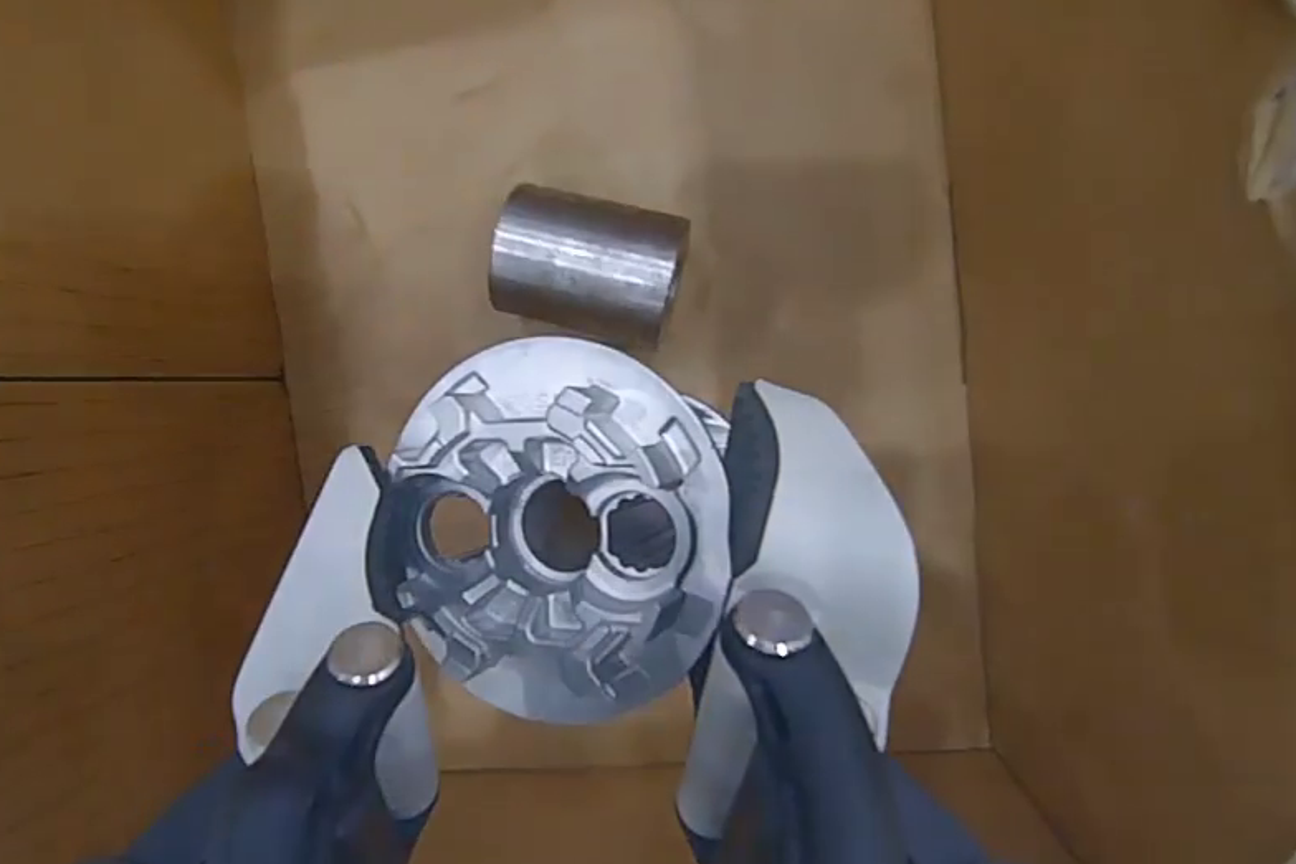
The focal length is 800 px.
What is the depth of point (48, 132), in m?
0.174
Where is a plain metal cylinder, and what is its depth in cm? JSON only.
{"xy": [589, 268], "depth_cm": 21.0}
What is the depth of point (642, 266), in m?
0.209
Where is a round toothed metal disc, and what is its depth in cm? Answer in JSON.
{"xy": [547, 550], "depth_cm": 12.2}
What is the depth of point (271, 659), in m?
0.093
